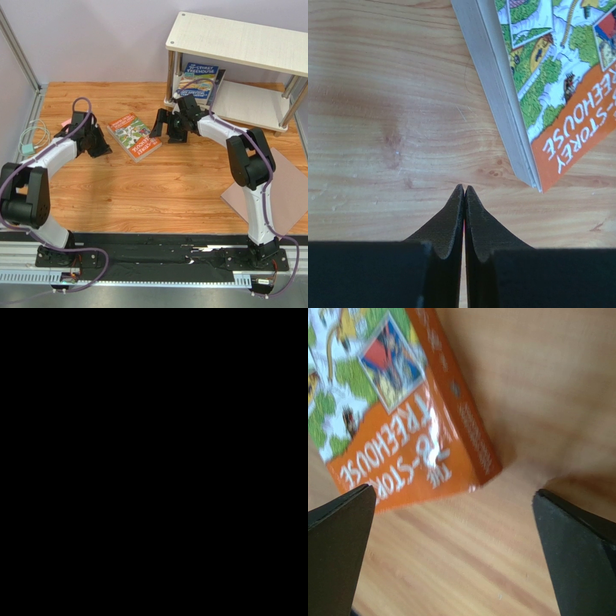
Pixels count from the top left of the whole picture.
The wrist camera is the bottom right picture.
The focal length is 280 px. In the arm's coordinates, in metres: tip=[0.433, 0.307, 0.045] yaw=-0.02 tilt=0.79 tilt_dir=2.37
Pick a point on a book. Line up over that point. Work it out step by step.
Book: at (380, 404)
Where the gripper would land: (459, 490)
Offset right in the image ≈ -0.055 m
Offset up in the image ≈ 0.043 m
Image right, in the arm's axes = (cos(yaw), sin(yaw)) = (cos(-0.02), sin(-0.02)) = (1.000, -0.020)
Image up, in the arm's axes = (-sin(yaw), cos(yaw)) = (0.020, 1.000)
Move = offset right × image right + offset up × image up = -0.055 × (1.000, -0.020) + 0.043 × (0.020, 1.000) = (-0.054, 0.044) m
Goal = tip + move = (0.433, 0.307) + (-0.054, 0.044) = (0.379, 0.351) m
Distance to move = √((-0.054)² + 0.044²) = 0.070 m
Lined up before moving (within 0.02 m)? 0.070 ≥ 0.02, so no
